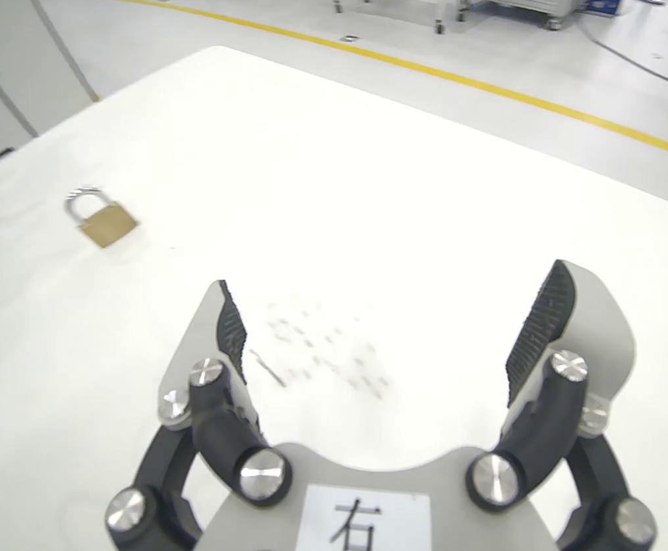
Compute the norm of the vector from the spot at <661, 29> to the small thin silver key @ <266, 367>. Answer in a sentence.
The direct distance between the spot at <661, 29> and the small thin silver key @ <266, 367> works out to 3.445 metres.
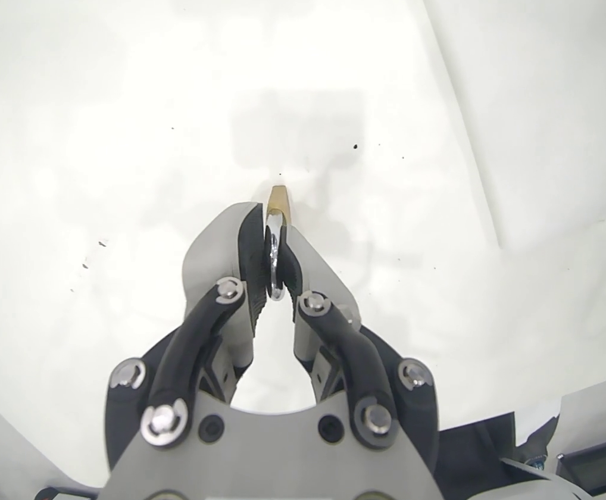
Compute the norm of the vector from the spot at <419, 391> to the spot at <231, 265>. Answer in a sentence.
The direct distance between the spot at <419, 391> and the spot at <231, 265> works out to 0.063 metres.
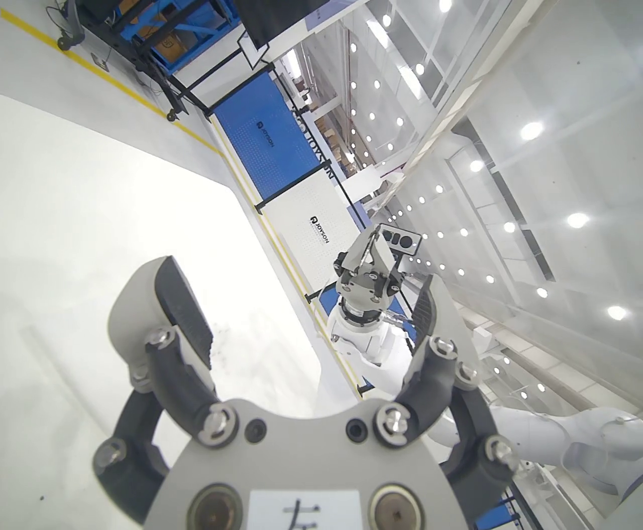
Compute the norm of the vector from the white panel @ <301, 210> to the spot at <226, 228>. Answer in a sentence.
The direct distance between the white panel @ <301, 210> and the spot at <226, 228> works out to 2.795 metres.
